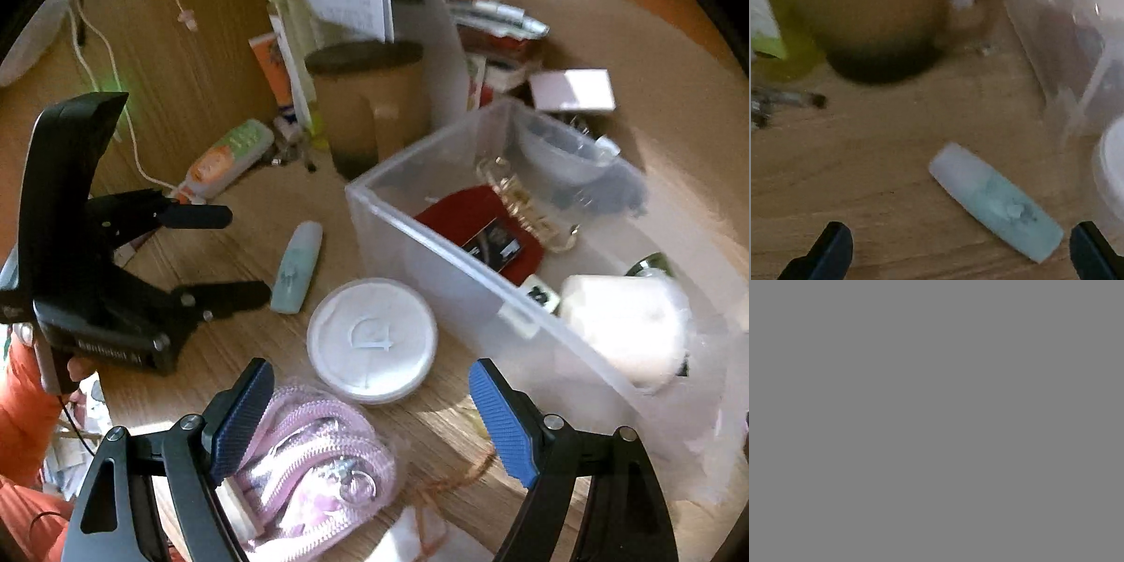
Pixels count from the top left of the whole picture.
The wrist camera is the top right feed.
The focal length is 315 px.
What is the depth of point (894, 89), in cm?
19.1
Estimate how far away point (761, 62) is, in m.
0.177
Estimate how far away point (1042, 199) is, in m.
0.155
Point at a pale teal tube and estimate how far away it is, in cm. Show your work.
Position in the image: (995, 203)
Endpoints: (936, 155), (1054, 250)
Apparent size = √((1054 - 936)² + (250 - 155)²) = 151 px
Physical size ≈ 7.1 cm
Distance from the camera = focal length × physical size / apparent size = 315 × 7.1 / 151 = 14.8 cm
